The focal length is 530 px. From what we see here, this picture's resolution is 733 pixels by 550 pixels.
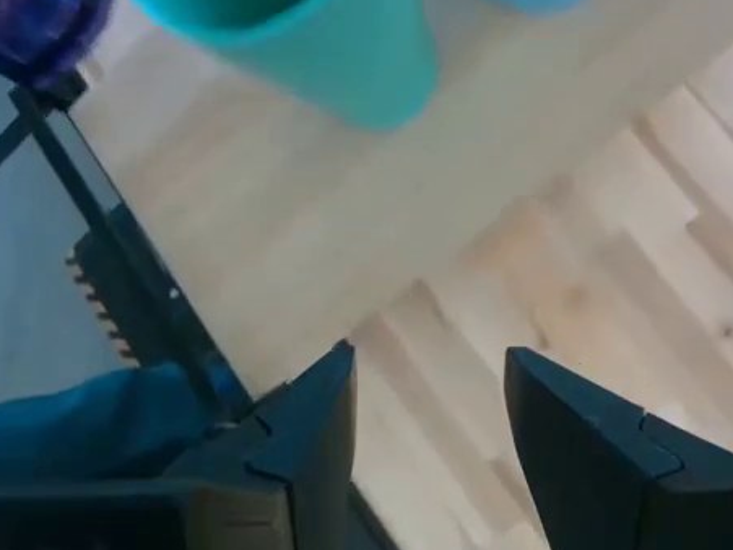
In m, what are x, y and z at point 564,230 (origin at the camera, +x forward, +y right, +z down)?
(0.364, 0.139, -0.031)

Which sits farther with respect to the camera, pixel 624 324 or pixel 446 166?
pixel 624 324

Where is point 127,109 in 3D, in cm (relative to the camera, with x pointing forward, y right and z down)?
(29.1, -12.8, -8.9)

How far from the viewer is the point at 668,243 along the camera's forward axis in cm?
34.4

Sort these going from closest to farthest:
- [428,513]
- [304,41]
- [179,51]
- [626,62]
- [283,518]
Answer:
[283,518] → [304,41] → [626,62] → [179,51] → [428,513]

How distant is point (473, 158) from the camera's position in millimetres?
239

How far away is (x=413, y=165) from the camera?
24.7 centimetres

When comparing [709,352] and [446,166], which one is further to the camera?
[709,352]

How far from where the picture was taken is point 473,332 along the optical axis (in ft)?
1.26

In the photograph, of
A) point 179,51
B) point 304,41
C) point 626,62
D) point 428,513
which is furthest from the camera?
point 428,513

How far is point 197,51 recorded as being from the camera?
0.28 m

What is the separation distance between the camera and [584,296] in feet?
1.18

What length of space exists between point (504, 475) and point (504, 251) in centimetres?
16.3

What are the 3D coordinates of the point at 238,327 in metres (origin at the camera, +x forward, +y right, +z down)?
(0.270, -0.064, 0.027)

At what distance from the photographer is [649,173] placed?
34.7 cm

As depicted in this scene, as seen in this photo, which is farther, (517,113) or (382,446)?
(382,446)

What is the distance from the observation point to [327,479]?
0.08 meters

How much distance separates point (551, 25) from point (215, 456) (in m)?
0.23

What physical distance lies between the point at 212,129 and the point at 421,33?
0.13 metres

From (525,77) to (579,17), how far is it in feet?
0.11

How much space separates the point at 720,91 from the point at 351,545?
42.1 cm

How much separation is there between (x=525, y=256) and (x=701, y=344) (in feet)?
0.42

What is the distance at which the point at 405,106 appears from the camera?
0.23 meters
